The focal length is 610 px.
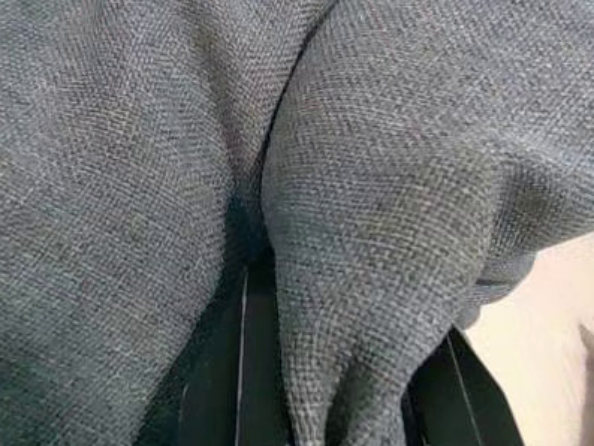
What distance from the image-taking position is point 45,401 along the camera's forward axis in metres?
0.078

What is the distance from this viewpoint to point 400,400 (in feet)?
0.221

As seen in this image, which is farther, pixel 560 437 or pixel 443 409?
pixel 560 437

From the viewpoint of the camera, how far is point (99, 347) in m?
0.082

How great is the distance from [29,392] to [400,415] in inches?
1.84

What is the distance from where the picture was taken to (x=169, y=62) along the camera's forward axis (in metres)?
0.094

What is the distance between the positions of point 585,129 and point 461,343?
3.1 centimetres

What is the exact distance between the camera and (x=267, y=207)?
86mm

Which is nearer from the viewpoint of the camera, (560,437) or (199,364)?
(199,364)

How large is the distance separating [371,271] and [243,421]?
2.1cm

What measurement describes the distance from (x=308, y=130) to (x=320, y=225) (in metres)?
0.015

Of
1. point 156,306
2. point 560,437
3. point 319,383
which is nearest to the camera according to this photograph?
point 319,383

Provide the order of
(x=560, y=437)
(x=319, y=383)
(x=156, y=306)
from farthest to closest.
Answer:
(x=560, y=437) → (x=156, y=306) → (x=319, y=383)

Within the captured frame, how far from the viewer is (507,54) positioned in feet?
0.263

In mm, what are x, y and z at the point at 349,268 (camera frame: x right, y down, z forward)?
(6, 5, 69)

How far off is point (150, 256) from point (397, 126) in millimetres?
40

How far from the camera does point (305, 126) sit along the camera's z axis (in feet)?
0.271

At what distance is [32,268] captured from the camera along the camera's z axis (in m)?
0.080

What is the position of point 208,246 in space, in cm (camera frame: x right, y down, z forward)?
(-1.4, 0.3, 9.3)

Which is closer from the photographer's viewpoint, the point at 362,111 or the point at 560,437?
the point at 362,111

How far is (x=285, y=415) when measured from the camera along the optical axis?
67 mm

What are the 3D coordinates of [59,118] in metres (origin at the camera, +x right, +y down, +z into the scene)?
(-0.035, -0.015, 0.087)

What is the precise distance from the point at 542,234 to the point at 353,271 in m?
0.027
